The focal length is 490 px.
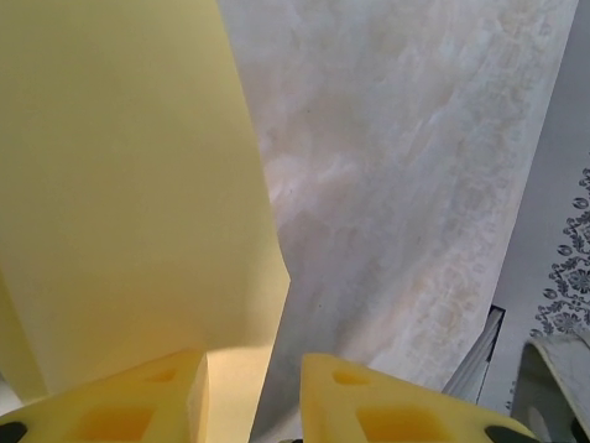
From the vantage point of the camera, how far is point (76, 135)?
0.080 metres

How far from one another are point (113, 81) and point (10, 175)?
0.078ft

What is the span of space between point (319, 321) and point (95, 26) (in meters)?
0.146

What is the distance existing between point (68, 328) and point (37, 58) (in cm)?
4.9

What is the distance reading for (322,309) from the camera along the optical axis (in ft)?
0.641

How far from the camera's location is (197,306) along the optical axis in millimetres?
114

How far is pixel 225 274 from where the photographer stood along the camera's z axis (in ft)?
0.399

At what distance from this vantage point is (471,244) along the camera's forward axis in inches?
15.00

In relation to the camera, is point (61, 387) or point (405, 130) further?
point (405, 130)

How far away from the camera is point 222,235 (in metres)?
0.118

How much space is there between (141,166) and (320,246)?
9.5cm

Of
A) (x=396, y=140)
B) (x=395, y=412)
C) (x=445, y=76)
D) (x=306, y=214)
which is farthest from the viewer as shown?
(x=445, y=76)

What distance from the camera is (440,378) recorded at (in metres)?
0.451

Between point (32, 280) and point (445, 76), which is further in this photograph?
point (445, 76)

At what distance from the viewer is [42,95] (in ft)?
0.240

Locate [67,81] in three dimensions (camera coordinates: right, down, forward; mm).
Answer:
(-37, -23, 76)

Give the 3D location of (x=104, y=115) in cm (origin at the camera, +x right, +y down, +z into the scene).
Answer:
(-3.4, -1.9, 8.3)

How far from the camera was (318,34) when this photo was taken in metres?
0.134

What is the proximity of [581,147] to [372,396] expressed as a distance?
0.581 m

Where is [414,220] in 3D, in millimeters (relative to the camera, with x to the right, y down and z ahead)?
(61, -1, 255)

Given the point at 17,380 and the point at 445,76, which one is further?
the point at 445,76

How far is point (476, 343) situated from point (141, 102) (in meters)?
0.568

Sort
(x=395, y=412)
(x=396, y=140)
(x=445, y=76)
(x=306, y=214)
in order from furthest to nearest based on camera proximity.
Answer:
(x=445, y=76), (x=396, y=140), (x=306, y=214), (x=395, y=412)
